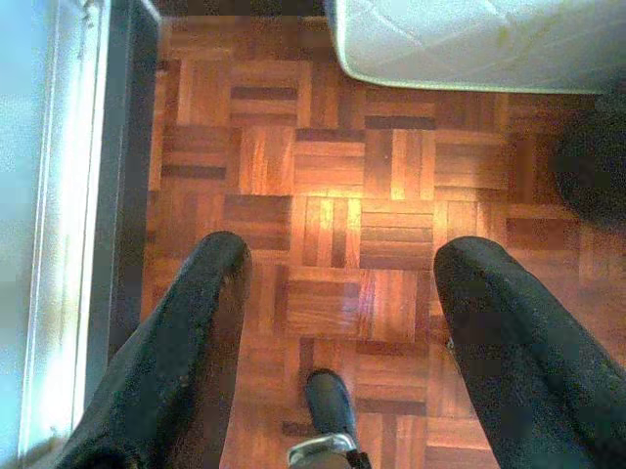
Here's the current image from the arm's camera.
| point (454, 85) camera depth | 65.6 cm |
| camera-to-point (254, 371) distance | 66.6 cm |
| depth to point (404, 211) | 67.0 cm |
